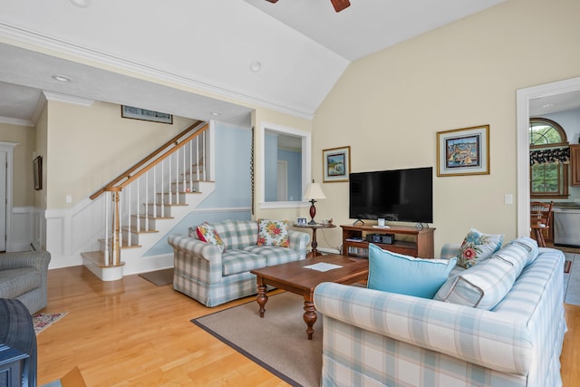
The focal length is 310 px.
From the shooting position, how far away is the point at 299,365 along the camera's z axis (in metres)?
2.03

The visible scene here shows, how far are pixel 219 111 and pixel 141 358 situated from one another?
12.0ft

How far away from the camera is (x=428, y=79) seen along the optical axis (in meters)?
4.27

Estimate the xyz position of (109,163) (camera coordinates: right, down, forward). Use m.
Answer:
(-3.17, -0.52, 5.37)

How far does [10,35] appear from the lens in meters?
2.73

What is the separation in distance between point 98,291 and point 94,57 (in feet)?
8.51

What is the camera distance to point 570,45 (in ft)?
10.6

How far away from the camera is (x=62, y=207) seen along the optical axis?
4840 mm

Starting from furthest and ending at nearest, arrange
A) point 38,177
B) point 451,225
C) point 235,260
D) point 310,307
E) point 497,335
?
point 38,177 → point 451,225 → point 235,260 → point 310,307 → point 497,335

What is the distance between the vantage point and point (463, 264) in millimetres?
2793

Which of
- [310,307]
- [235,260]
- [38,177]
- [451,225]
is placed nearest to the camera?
[310,307]

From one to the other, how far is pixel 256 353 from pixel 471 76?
4.04m

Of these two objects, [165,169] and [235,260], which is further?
[165,169]

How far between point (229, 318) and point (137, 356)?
825 millimetres

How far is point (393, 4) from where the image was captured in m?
3.58

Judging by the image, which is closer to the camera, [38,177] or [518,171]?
[518,171]

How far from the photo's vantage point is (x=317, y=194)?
196 inches

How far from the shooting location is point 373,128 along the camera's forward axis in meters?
4.88

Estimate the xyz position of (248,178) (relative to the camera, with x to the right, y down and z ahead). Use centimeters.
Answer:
(-78, -29, 579)

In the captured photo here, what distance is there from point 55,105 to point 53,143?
587mm

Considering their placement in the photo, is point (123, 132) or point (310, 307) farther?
point (123, 132)

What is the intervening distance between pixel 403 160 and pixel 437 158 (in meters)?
0.47

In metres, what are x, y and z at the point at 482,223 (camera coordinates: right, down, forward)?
(2.41, 0.37, 3.82)
